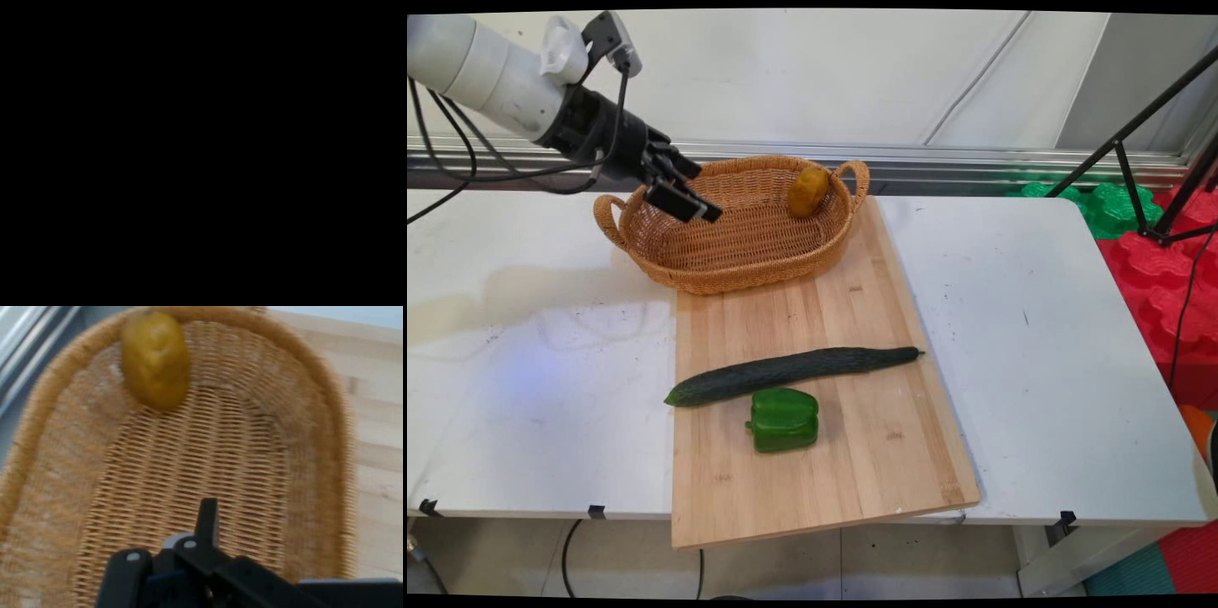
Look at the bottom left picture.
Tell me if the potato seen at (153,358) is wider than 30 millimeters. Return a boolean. True
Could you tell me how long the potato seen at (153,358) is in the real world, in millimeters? About 87 millimeters
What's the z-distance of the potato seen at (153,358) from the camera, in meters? About 0.365 meters
